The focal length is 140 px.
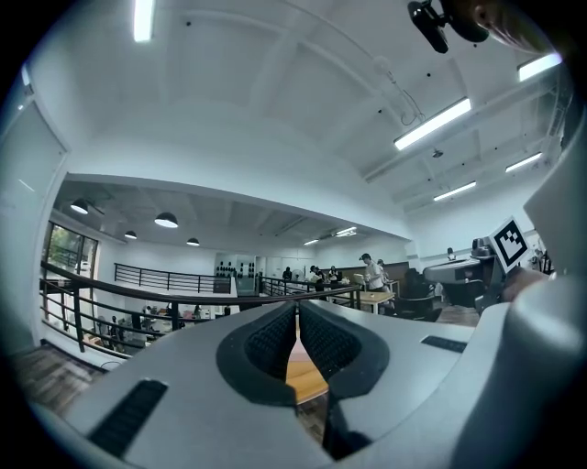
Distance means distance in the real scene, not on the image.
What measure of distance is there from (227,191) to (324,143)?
215.9 cm

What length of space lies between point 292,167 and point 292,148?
437 mm

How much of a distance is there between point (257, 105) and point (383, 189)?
3.798 meters

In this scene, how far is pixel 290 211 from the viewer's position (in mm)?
1974

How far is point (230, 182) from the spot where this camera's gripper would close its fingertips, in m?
1.698

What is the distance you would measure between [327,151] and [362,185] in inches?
45.36

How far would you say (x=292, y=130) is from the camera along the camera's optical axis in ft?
7.374

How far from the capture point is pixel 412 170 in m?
2.704

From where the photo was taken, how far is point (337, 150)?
2607mm

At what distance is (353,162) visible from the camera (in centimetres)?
286.3

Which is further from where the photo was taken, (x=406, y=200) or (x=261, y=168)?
(x=406, y=200)

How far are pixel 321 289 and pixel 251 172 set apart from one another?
119.45 inches

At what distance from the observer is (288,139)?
2164 millimetres

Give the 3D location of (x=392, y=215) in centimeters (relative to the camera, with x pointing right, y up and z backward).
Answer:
(280.3, 49.2, -349.4)

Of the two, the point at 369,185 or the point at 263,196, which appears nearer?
the point at 263,196

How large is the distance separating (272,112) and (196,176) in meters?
1.699

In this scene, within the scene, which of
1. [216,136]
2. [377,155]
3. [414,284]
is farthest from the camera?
[414,284]

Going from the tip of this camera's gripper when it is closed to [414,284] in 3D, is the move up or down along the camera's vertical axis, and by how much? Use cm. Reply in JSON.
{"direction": "down", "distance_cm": 174.4}

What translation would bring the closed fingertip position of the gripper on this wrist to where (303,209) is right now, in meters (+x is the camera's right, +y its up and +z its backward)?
(0.114, 0.386, -1.819)

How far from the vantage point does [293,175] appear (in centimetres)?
199.9

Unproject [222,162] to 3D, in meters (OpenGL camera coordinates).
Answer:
(-0.893, 0.874, -1.501)

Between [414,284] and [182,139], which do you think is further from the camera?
[414,284]

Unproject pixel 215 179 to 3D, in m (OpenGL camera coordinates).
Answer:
(-0.898, 0.607, -1.410)

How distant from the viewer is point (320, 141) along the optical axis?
2434 mm

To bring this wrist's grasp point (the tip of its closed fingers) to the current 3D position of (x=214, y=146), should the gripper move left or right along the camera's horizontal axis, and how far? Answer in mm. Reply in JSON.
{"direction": "left", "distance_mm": 1060}

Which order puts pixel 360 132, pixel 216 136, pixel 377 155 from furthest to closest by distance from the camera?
1. pixel 377 155
2. pixel 360 132
3. pixel 216 136

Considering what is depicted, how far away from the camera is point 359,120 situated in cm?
189.6
